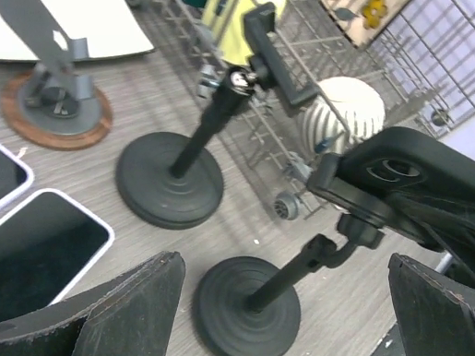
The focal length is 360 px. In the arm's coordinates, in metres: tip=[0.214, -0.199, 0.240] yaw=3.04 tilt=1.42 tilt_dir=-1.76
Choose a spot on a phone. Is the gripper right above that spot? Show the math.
Phone: at (51, 239)
Spot straight below the gripper: (161, 346)
Error right in the image ≈ -0.106 m
Error up in the image ≈ 0.074 m
Image right, in the arm's axes = (cos(yaw), sin(yaw)) = (cos(3.04), sin(3.04)) = (-0.995, 0.101)
Image up, in the arm's axes = (-sin(yaw), cos(yaw)) = (-0.101, -0.995)
Move = error right · image right + error up · image up = -0.106 · (-0.995, 0.101) + 0.074 · (-0.101, -0.995) = (0.098, -0.084) m
Goal = tip + move = (0.214, -0.199) + (0.098, -0.084) = (0.312, -0.283) m
Distance to move = √(0.098² + (-0.084)²) = 0.129 m
Lined up (within 0.02 m)? 0.129 ≥ 0.02, so no
